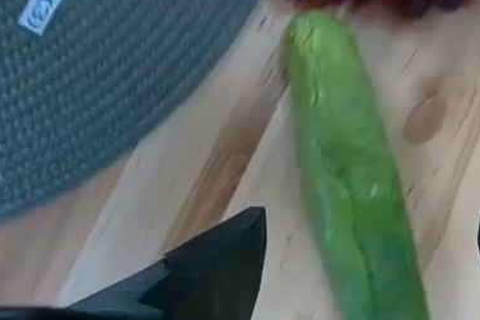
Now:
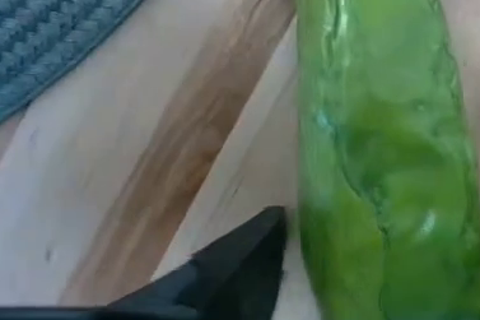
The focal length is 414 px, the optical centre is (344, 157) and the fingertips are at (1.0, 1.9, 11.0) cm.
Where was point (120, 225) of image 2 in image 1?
[190, 211]
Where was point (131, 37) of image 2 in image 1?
[193, 103]
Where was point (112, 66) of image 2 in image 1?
[183, 119]
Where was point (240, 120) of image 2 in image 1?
[258, 147]
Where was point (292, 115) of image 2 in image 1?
[290, 143]
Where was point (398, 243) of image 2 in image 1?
[359, 202]
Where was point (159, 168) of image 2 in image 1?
[212, 178]
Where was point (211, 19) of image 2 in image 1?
[239, 90]
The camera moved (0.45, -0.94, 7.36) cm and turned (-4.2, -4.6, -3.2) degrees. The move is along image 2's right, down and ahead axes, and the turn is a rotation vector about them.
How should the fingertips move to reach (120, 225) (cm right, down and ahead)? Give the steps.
Same point in image 1: (190, 211)
Lens distortion: small
Without the rotation = (190, 211) rotated by (4.2, 4.6, 3.2) degrees = (226, 172)
Parallax in x = 226 - 120 = 106 px
Pixels from centre = 226 - 344 = -118 px
Depth = (focal length × move right - pixels from centre × move ahead) / parallax = (414 × 0.45 - (-118) × 7.36) / 106 = (186.3 - (-868.48)) / 106 = 1054.78 / 106 = 10.0 cm
Right of the camera = (x - centre x) × depth / focal length = (120 - 344) × 10.0 / 414 = -5.4 cm
Down from the camera = (y - centre y) × depth / focal length = (225 - 157) × 10.0 / 414 = 1.6 cm
Offset = (right, down, depth) - fingertips = (-5.4, 1.6, 10.0) - (1.0, 1.9, 11.0) = (-6.4, -0.3, -1.0) cm
Between the fingers? no
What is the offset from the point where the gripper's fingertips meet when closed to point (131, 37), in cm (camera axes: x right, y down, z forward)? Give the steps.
Same point in image 1: (193, 103)
Lens distortion: small
Without the rotation = (193, 103) rotated by (4.2, 4.6, 3.2) degrees = (232, 66)
Parallax in x = 232 - 131 = 101 px
Pixels from centre = 232 - 344 = -112 px
Depth = (focal length × move right - pixels from centre × move ahead) / parallax = (414 × 0.45 - (-112) × 7.36) / 101 = (186.3 - (-824.32)) / 101 = 1010.62 / 101 = 10.0 cm
Right of the camera = (x - centre x) × depth / focal length = (131 - 344) × 10.0 / 414 = -5.1 cm
Down from the camera = (y - centre y) × depth / focal length = (37 - 157) × 10.0 / 414 = -2.9 cm
Offset = (right, down, depth) - fingertips = (-5.1, -2.9, 10.0) - (1.0, 1.9, 11.0) = (-6.1, -4.8, -1.0) cm
Between the fingers? no
